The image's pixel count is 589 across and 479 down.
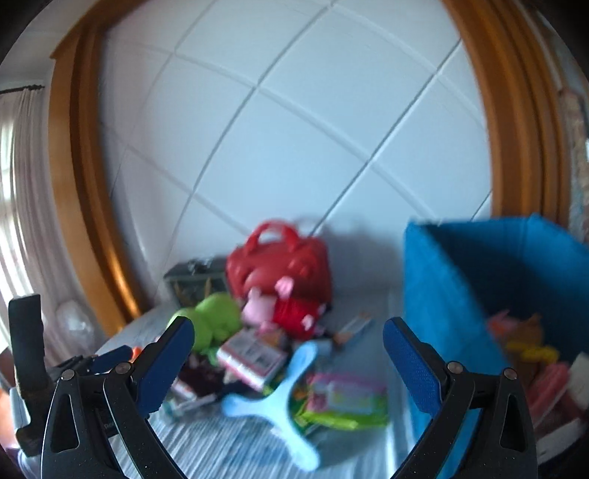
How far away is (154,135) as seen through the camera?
68.1cm

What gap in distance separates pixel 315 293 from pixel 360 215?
27.8cm

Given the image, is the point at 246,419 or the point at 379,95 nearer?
the point at 246,419

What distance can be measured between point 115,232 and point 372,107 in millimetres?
1075

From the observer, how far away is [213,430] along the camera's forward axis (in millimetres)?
333

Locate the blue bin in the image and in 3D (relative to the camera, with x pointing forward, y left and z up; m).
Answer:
(461, 287), at (0.202, -0.186, -0.051)

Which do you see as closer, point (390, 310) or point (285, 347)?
point (285, 347)

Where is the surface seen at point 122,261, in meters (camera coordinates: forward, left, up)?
(0.788, 0.748, -0.085)

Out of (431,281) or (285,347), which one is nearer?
(431,281)

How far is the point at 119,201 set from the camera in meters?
0.791

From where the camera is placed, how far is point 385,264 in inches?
28.58

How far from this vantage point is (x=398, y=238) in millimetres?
693

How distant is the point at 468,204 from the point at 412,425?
0.685m

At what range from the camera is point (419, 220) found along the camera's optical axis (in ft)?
2.177

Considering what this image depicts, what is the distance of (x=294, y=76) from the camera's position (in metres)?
0.573

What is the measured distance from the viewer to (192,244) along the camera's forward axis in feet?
2.646

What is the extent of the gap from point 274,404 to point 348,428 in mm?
147

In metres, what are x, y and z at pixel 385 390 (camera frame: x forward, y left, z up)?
(0.363, -0.188, -0.301)
